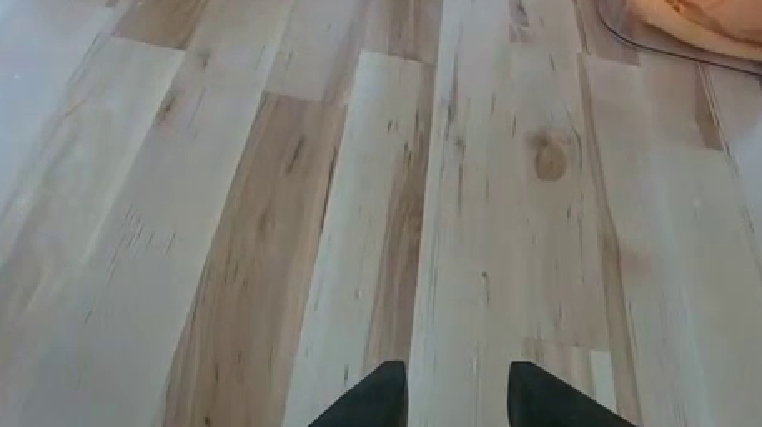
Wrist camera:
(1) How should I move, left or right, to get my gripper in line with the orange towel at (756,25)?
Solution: Right.
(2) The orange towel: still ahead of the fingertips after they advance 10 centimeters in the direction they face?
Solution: Yes.
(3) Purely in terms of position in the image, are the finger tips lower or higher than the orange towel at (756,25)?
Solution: Lower.
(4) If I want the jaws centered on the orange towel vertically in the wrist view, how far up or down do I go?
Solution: Up: 10.2 centimeters.
